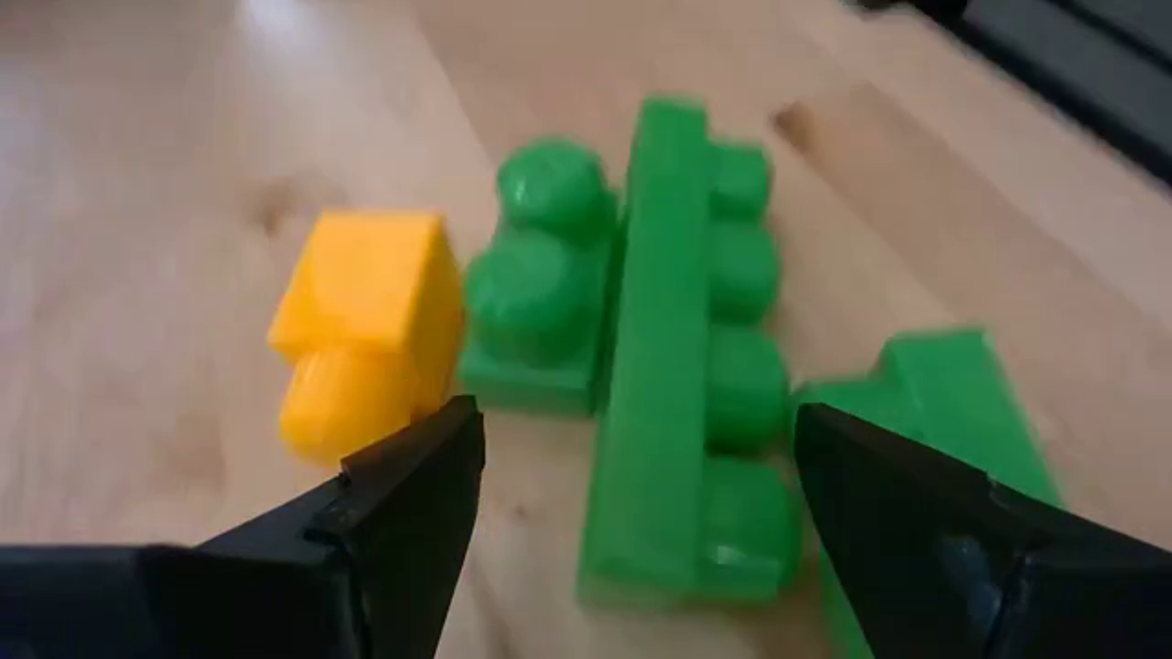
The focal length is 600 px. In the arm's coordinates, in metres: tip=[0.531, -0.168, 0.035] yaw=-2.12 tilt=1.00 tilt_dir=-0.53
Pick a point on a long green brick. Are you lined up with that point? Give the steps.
Long green brick: pixel (682, 367)
Where the gripper would land if lowered vertically: (645, 438)
Error right in the picture ≈ 0.007 m
Error up in the picture ≈ 0.015 m
Picture right, in the arm's axes = (cos(yaw), sin(yaw)) = (cos(-2.12), sin(-2.12)) = (-0.522, -0.853)
Picture up, in the arm's axes = (-sin(yaw), cos(yaw)) = (0.853, -0.522)
Move = error right × picture right + error up × picture up = 0.007 × (-0.522, -0.853) + 0.015 × (0.853, -0.522) = (0.009, -0.014) m
New position = tip + move = (0.531, -0.168) + (0.009, -0.014) = (0.540, -0.182) m
Distance to move = √(0.009² + (-0.014)²) = 0.017 m
Lined up (within 0.02 m)? 0.017 < 0.02, so yes
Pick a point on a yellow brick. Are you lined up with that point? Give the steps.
Yellow brick: pixel (359, 321)
Where the gripper would land if lowered vertically: (645, 438)
Error right in the picture ≈ -0.058 m
Error up in the picture ≈ 0.026 m
Picture right, in the arm's axes = (cos(yaw), sin(yaw)) = (cos(-2.12), sin(-2.12)) = (-0.522, -0.853)
Picture up, in the arm's axes = (-sin(yaw), cos(yaw)) = (0.853, -0.522)
Move = error right × picture right + error up × picture up = -0.058 × (-0.522, -0.853) + 0.026 × (0.853, -0.522) = (0.052, 0.036) m
New position = tip + move = (0.531, -0.168) + (0.052, 0.036) = (0.583, -0.132) m
Distance to move = √(0.052² + 0.036²) = 0.063 m
Lined up (within 0.02 m)? 0.063 ≥ 0.02, so no
